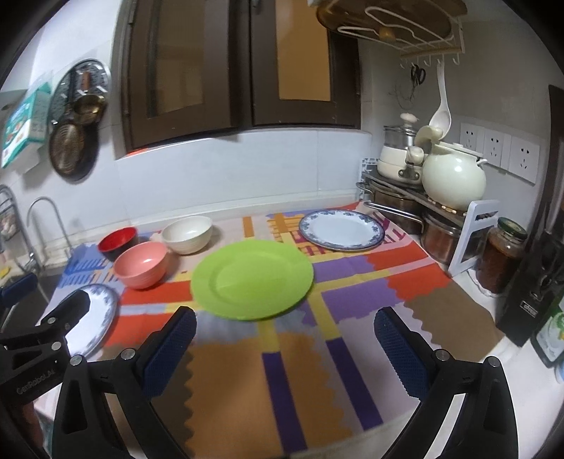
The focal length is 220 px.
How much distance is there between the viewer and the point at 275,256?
43.2cm

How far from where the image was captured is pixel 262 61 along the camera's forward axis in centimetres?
45.3

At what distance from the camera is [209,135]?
1.601ft

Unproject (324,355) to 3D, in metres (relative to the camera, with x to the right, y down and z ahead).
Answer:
(0.050, 0.142, 0.248)

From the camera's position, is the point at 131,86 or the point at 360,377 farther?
the point at 131,86

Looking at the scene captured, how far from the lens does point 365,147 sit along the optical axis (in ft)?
1.92

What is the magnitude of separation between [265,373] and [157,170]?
0.54 metres

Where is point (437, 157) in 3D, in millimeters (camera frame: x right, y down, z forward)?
(291, -163, 318)

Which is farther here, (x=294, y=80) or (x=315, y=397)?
(x=294, y=80)

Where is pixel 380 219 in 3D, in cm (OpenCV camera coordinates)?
(25.1, -6.2, 53.8)

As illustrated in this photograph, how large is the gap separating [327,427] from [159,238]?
1.836ft

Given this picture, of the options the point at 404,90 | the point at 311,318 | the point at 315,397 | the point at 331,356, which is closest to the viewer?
the point at 315,397

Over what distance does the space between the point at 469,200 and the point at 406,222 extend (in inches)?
7.80

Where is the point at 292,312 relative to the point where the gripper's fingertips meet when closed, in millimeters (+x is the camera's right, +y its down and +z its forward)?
(10, 68, 186)

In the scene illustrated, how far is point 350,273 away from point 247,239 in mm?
252

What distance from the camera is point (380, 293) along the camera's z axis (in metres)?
0.34

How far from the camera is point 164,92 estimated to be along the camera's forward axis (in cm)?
42.5

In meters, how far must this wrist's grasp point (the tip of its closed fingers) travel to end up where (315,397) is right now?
0.16

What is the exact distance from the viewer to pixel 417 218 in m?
0.45

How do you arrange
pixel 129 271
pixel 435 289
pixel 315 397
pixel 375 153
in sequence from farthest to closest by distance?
pixel 375 153, pixel 129 271, pixel 435 289, pixel 315 397

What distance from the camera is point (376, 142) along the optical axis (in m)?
0.58

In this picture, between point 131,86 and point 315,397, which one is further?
point 131,86

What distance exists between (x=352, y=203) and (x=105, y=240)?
0.72 metres

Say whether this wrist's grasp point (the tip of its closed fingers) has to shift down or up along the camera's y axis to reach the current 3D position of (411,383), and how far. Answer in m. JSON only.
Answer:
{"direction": "down", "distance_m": 0.019}

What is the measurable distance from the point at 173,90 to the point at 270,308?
0.59m

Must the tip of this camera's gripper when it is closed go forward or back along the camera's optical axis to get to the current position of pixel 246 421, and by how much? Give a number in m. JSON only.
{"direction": "forward", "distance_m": 0.042}

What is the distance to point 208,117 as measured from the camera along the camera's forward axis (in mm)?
437
